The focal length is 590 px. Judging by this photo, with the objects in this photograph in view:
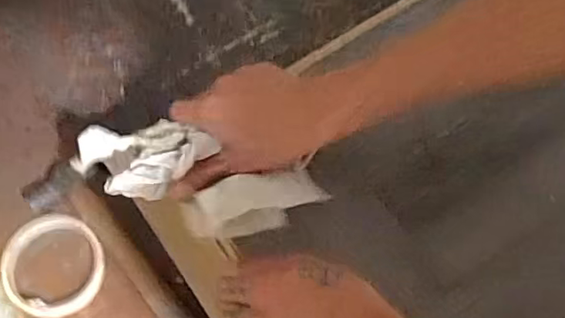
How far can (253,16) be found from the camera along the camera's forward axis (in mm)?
628

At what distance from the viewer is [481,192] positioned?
0.490 m

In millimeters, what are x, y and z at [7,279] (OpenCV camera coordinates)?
(-245, 108, 497)

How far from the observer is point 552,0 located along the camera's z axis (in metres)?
0.343

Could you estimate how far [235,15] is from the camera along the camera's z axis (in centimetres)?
62.8

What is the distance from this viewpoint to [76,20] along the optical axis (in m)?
0.600

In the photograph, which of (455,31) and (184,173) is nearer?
(455,31)

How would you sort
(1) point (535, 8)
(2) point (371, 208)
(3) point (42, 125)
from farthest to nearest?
(3) point (42, 125)
(2) point (371, 208)
(1) point (535, 8)

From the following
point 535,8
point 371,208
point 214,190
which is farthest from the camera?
point 371,208

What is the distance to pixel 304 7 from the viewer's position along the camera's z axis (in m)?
0.631

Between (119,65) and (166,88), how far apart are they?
0.179 ft

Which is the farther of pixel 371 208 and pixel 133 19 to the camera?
pixel 133 19

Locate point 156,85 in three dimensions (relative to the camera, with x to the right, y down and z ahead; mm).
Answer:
(-127, -74, 587)

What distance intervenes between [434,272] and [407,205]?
5.5 cm

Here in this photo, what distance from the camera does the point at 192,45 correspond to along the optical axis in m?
0.608

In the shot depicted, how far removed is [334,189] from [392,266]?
0.075 m

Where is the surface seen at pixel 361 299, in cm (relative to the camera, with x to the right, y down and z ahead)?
(5.3, 9.6, 40.4)

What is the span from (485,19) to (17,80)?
0.429 m

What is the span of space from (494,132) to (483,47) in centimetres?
15.1

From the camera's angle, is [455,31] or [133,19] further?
[133,19]

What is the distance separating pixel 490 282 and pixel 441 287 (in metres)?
0.041

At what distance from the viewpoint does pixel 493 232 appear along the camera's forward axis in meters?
0.483

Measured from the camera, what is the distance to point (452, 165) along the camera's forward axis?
0.490 metres
